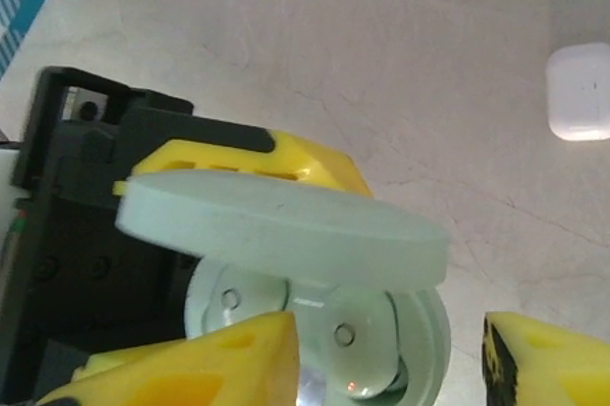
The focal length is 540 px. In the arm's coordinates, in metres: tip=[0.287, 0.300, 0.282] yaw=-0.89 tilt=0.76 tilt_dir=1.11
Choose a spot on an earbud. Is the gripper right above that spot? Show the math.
Earbud: pixel (361, 340)
Going straight down, the gripper lands at: (405, 334)
Offset right in the picture ≈ -0.008 m
Offset up in the picture ≈ -0.002 m
Picture right, in the arm's axes = (cos(yaw), sin(yaw)) = (cos(-0.89), sin(-0.89)) = (0.629, -0.777)
Picture up, in the arm's axes = (-sin(yaw), cos(yaw)) = (0.777, 0.629)
Move = offset right × picture right + offset up × picture up = -0.008 × (0.629, -0.777) + (-0.002) × (0.777, 0.629) = (-0.007, 0.005) m
New position = tip + move = (0.287, 0.300) + (-0.007, 0.005) = (0.280, 0.305) m
Distance to move = √((-0.007)² + 0.005²) = 0.009 m
Lined up (within 0.02 m)? 0.009 < 0.02, so yes
